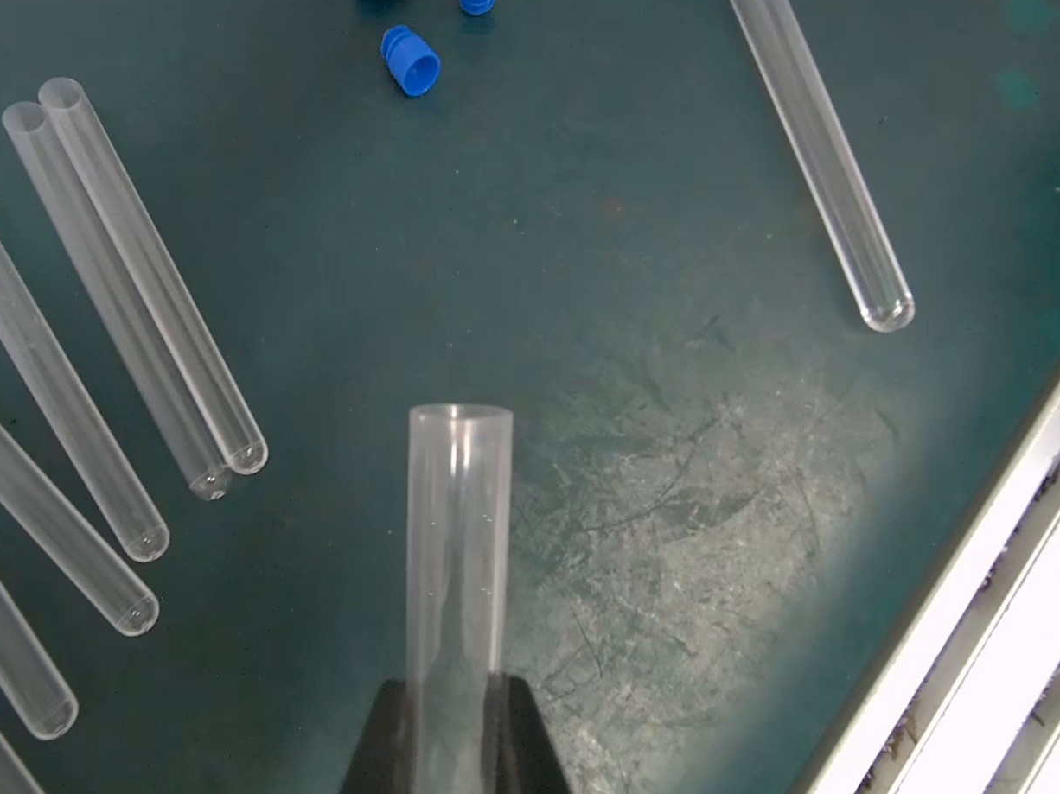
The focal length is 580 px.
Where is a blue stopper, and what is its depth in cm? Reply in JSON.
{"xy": [416, 67], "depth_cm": 20.6}
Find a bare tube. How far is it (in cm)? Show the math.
Location: (64, 197)
Edges: (15, 104), (219, 496)
Span in the image = sqrt((219 - 15)^2 + (496 - 104)^2) = 442 px
Actual span: about 15.9 cm
Distance = focal length * actual span / span in the image = 580 * 15.9 / 442 = 20.9 cm
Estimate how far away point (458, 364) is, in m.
0.196
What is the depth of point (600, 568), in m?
0.186
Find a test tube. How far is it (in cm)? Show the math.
Location: (116, 200)
Edges: (53, 79), (256, 471)
Span in the image = sqrt((256 - 53)^2 + (471 - 79)^2) = 441 px
Actual span: about 15.9 cm
Distance = focal length * actual span / span in the image = 580 * 15.9 / 441 = 20.9 cm
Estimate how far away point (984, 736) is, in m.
0.174
